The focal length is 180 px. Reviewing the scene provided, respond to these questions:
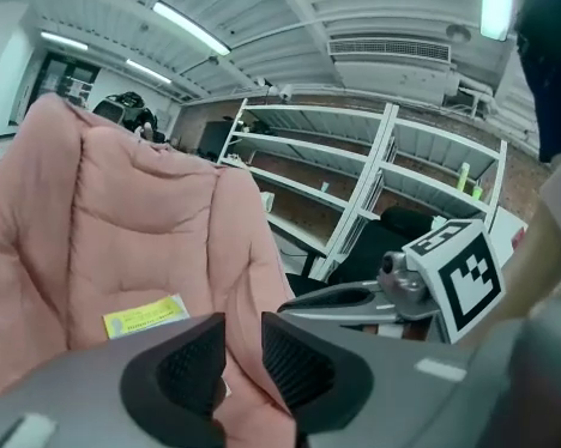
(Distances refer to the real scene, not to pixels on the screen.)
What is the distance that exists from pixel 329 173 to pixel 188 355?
2.425 m

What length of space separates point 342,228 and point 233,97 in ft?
12.422

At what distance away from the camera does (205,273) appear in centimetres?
43.8

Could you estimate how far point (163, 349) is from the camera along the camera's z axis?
0.056m

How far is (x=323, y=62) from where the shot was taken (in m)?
2.179

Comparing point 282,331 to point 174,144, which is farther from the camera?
point 174,144

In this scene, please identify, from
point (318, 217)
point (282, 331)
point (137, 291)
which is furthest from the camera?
point (318, 217)

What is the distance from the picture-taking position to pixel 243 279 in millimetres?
441

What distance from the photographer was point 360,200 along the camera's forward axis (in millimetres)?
1481

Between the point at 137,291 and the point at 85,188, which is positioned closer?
the point at 85,188

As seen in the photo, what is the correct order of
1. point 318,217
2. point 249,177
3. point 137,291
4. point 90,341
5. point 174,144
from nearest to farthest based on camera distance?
point 90,341
point 137,291
point 249,177
point 318,217
point 174,144

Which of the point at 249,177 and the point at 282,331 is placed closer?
the point at 282,331

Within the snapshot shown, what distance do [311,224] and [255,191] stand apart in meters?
1.844

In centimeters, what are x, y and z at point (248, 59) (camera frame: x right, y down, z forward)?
(-42.5, -296.9, 255.6)

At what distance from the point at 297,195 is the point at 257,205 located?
6.525 ft

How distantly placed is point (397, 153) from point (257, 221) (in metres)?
2.113

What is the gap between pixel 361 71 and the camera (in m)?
1.733

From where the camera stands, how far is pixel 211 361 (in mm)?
86

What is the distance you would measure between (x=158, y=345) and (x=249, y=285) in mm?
379

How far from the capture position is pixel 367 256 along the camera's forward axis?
1.166 metres

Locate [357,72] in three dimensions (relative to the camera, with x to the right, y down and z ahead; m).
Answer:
(1.002, -1.776, 1.775)

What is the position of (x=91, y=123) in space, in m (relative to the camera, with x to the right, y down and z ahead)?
(-0.390, -0.223, 0.226)

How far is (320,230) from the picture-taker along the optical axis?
2.266m
